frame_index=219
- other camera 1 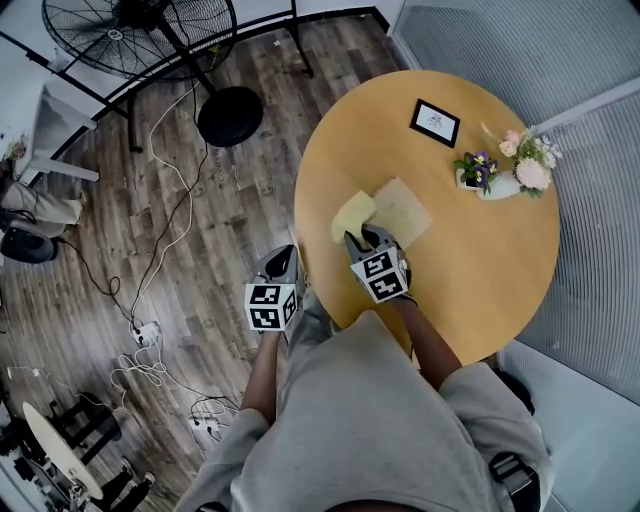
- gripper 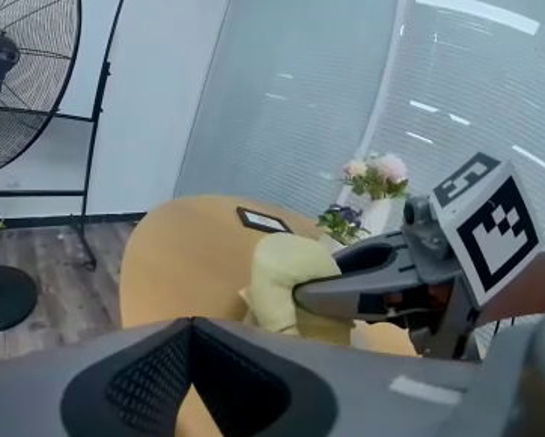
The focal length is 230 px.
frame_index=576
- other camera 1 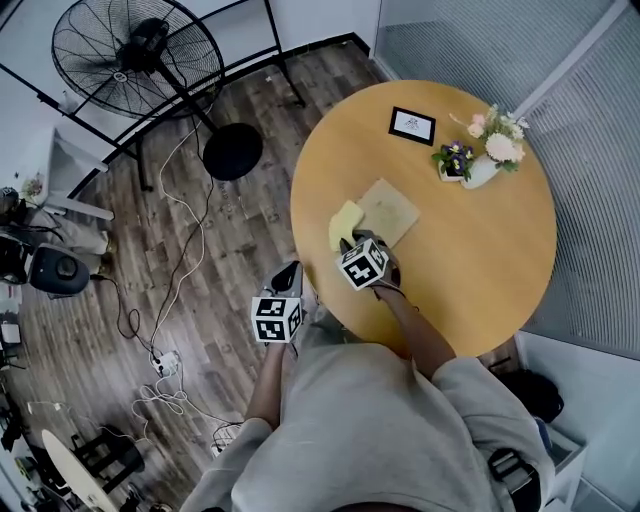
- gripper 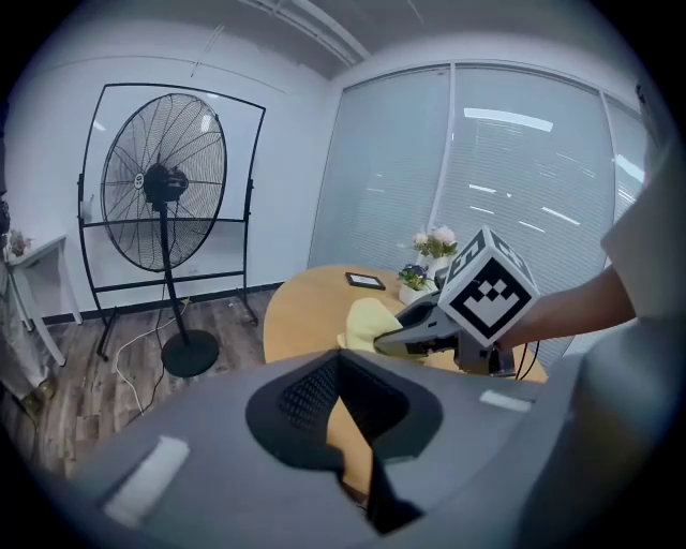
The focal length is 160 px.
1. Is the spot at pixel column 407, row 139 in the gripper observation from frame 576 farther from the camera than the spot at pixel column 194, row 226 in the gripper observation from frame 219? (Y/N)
Y
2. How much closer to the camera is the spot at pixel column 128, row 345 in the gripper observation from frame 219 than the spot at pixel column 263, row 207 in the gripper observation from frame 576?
51.1in
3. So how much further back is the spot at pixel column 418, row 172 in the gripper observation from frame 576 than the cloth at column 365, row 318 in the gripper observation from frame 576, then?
Around 26.5in
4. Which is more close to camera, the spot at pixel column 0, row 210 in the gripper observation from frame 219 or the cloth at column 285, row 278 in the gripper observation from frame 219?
The cloth at column 285, row 278 in the gripper observation from frame 219
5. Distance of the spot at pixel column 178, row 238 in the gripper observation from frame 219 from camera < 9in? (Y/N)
N
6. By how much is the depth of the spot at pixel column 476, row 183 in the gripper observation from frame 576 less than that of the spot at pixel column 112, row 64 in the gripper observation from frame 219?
10.5in
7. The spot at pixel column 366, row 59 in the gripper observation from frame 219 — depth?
Around 37.2in
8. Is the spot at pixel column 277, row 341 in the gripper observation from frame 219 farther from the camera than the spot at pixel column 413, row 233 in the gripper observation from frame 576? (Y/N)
N
